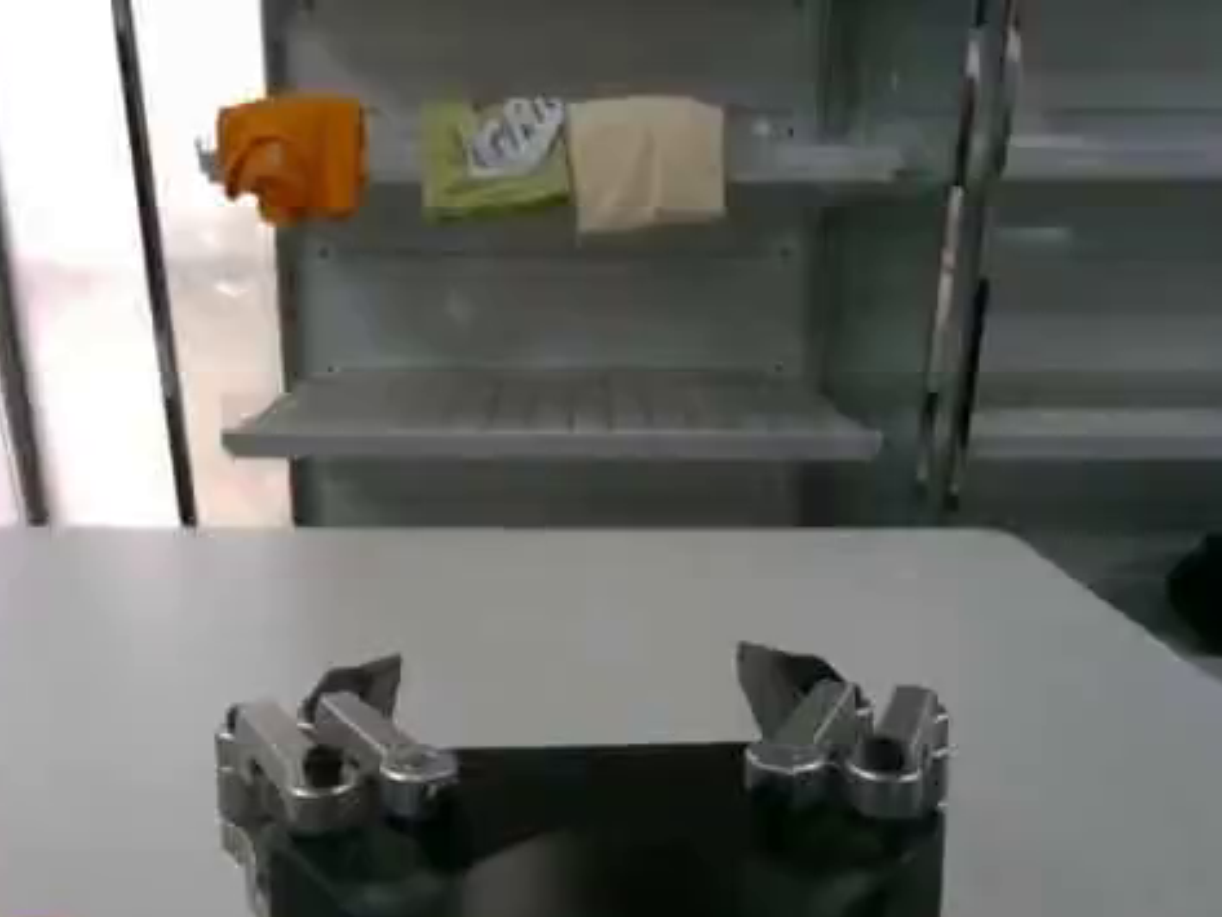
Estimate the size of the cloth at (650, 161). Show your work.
Real size ≈ 19.0 cm
Edge pixels: (571, 168), (723, 156)
Size in the image = √((723 − 571)² + (168 − 156)²) = 152 px
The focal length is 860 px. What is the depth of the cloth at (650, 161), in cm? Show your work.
Depth = focal length × real size / size in the image = 860 × 19.0 / 152 = 107.5 cm
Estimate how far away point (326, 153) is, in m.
1.067
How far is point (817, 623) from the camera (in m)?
0.499
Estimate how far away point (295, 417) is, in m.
1.254
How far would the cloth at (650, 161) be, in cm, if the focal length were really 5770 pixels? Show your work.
Depth = focal length × real size / size in the image = 5770 × 19.0 / 152 = 721.2 cm
